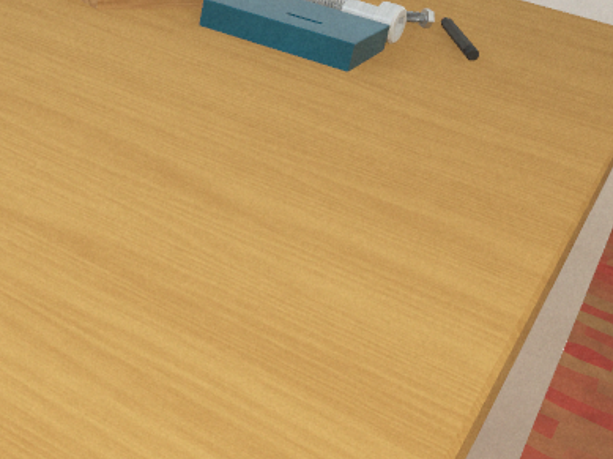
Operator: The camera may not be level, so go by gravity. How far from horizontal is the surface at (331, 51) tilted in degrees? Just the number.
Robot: 90
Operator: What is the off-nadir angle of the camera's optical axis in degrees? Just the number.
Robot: 64
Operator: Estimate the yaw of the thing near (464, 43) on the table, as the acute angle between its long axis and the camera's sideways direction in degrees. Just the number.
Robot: 87
